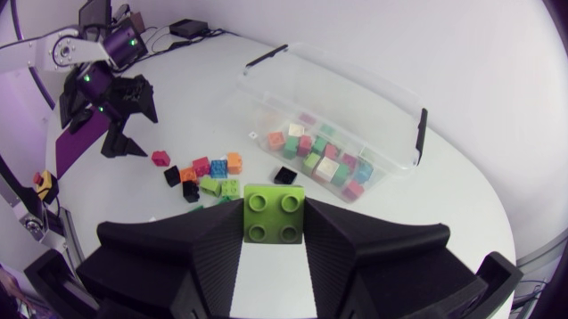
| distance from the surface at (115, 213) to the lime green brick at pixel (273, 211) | 0.419 m |
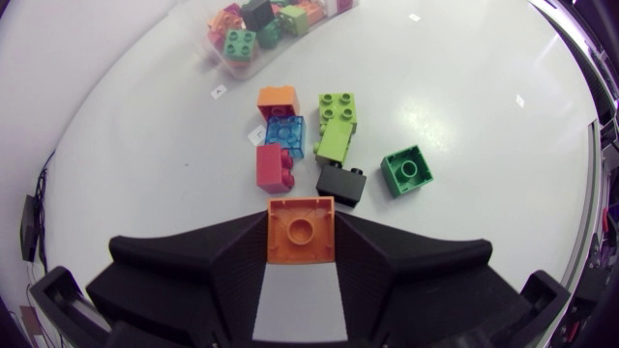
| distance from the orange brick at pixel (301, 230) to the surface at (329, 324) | 0.109 m |
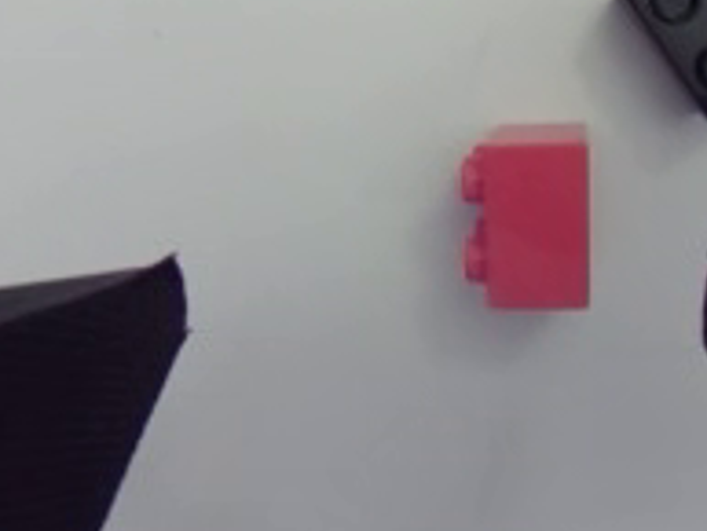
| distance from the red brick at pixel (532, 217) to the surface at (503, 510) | 0.090 m |
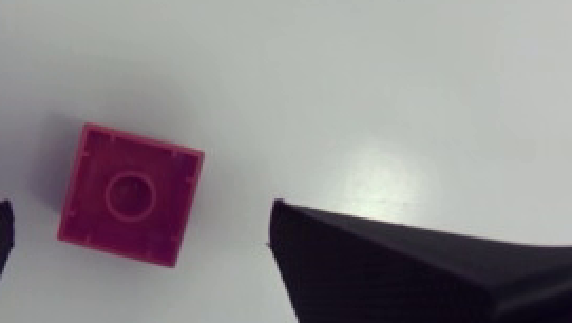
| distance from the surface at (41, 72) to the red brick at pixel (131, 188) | 0.046 m |
